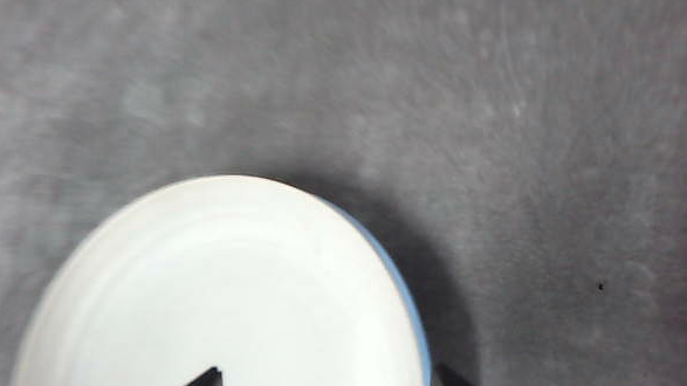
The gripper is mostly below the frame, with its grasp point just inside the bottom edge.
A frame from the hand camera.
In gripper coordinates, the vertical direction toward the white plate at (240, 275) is down.
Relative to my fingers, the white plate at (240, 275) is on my left.
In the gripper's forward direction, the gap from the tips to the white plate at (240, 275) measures 13 centimeters.
